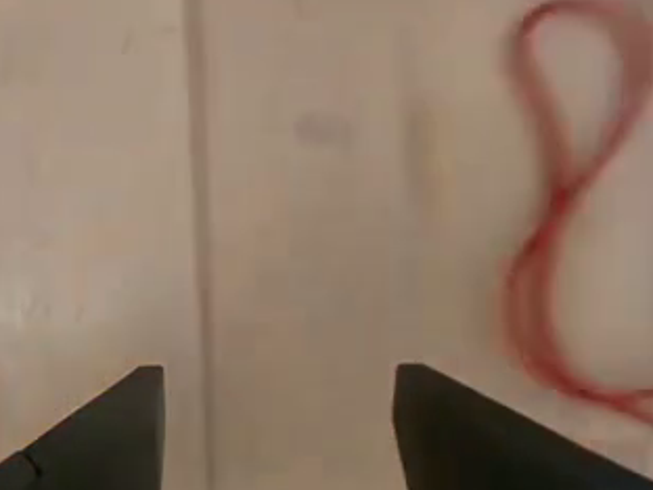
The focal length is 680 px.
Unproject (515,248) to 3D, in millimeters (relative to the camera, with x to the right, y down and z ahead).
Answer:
(39, 1, 150)

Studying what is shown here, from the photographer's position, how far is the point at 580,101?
0.155 meters

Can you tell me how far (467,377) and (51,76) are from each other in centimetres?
10.6

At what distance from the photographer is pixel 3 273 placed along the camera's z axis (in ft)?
0.417

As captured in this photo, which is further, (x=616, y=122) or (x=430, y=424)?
(x=616, y=122)

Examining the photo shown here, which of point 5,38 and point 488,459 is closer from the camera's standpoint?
point 488,459

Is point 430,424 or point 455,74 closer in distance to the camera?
point 430,424

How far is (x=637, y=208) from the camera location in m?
0.156

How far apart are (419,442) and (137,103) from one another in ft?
0.279

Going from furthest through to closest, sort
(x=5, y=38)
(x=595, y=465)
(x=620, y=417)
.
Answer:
1. (x=620, y=417)
2. (x=5, y=38)
3. (x=595, y=465)

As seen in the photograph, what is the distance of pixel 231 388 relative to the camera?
0.443 feet

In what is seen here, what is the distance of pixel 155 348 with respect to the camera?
0.132 m

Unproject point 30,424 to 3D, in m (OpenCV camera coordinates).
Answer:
(-0.059, 0.035, 0.126)

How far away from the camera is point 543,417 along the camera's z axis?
0.148 meters

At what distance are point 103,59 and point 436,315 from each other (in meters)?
0.086

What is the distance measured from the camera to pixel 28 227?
0.129m

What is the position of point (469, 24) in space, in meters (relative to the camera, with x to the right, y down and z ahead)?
(0.030, -0.047, 0.151)

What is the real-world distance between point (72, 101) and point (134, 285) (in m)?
0.039

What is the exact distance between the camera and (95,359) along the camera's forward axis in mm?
130

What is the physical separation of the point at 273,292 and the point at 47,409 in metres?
0.051

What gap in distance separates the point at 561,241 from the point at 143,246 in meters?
0.088

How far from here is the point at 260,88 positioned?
140mm

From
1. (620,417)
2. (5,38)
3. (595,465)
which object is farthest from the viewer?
(620,417)
